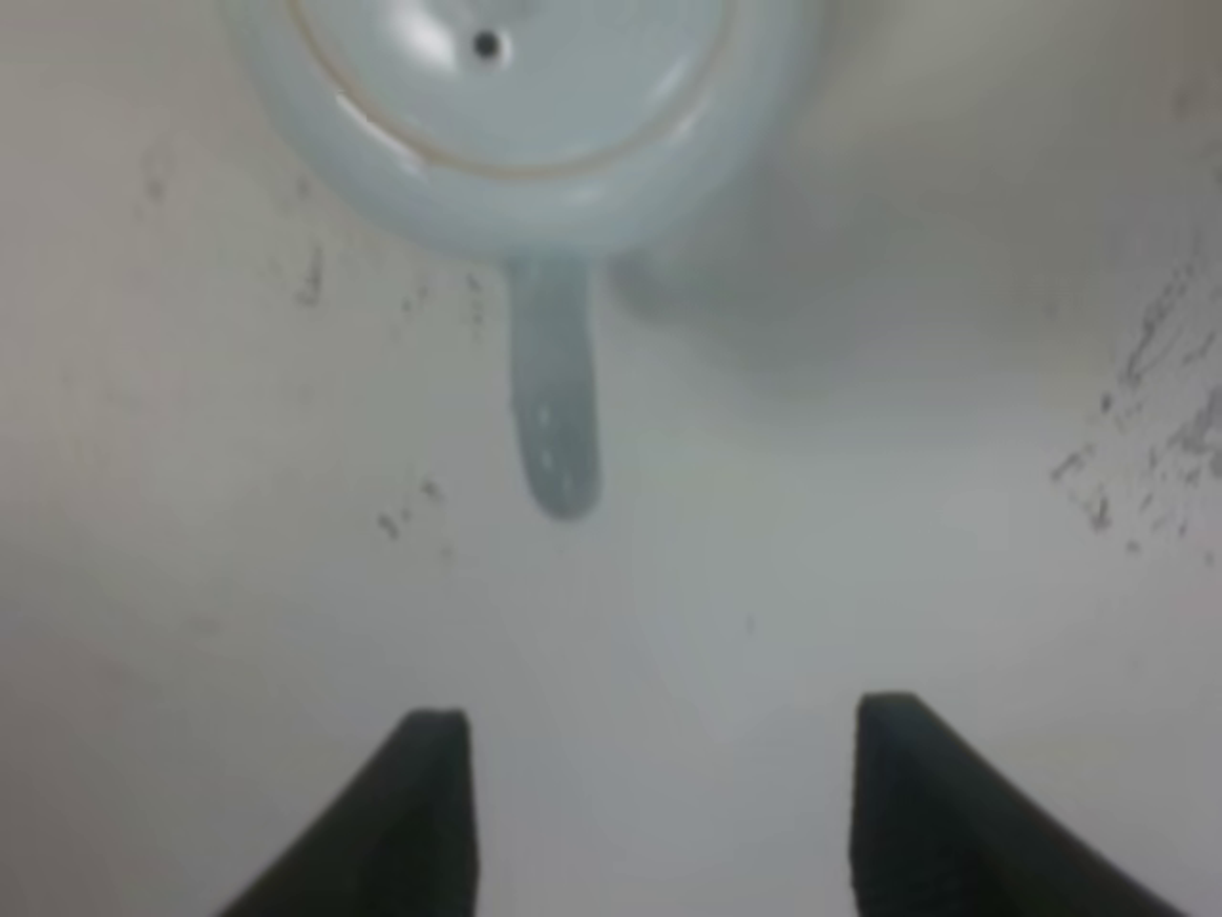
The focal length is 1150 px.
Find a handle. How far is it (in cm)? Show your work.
Pixel: (548, 287)
Endpoints: (545, 256), (561, 517)
Span in pixels = sqrt((561 - 545)**2 + (517 - 256)**2) = 261 px
Physical span ~ 4.7 cm
Distance = focal length * physical span / span in pixels = 1150 * 4.7 / 261 = 20.7 cm
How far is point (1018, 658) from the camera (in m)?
0.220
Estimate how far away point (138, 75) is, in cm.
18.7
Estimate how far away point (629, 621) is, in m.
0.215
